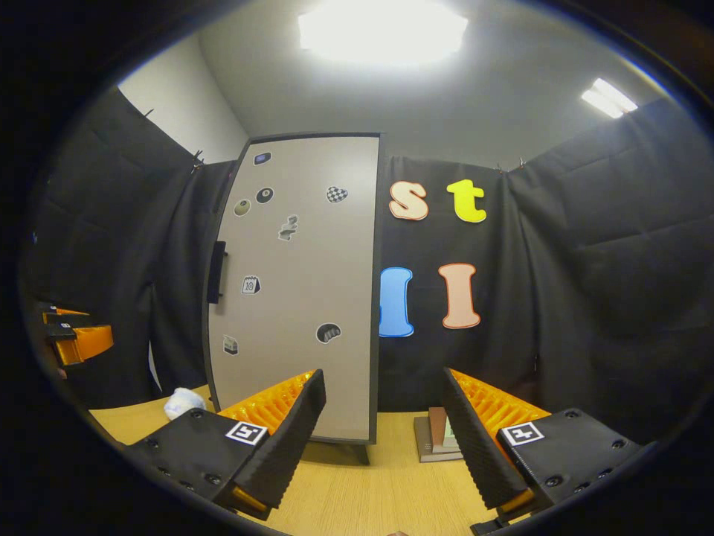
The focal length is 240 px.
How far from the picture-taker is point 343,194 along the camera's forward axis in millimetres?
454

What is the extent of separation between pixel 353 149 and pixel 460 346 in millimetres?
858

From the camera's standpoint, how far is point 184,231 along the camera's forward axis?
0.932 metres

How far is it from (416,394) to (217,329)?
806 millimetres

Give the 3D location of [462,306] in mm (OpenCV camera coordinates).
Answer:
(412, 172, 858)

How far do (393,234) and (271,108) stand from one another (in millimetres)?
2177

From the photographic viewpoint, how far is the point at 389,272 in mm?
902

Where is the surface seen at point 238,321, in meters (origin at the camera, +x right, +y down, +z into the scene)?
(-0.238, 0.118, 0.419)

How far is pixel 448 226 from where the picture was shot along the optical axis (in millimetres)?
943

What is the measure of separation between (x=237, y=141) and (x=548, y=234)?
2.848 meters

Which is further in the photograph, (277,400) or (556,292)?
(556,292)

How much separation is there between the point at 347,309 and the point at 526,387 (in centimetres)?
73.3

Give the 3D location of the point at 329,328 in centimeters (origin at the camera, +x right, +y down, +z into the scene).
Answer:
(-5.1, 12.1, 40.6)

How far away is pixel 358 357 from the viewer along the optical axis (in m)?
0.392

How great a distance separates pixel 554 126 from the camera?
51.30 inches

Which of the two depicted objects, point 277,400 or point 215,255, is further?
point 215,255

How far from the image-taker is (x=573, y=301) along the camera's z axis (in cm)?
50.8

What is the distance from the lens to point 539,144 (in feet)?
5.310

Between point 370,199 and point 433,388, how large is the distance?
85.7cm

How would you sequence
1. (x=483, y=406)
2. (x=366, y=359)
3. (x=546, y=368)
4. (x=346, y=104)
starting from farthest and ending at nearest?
(x=346, y=104), (x=546, y=368), (x=366, y=359), (x=483, y=406)

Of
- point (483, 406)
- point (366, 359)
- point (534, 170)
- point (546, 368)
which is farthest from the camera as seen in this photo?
point (534, 170)

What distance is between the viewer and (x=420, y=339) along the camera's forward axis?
868 millimetres

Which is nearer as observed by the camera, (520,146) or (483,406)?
(483,406)
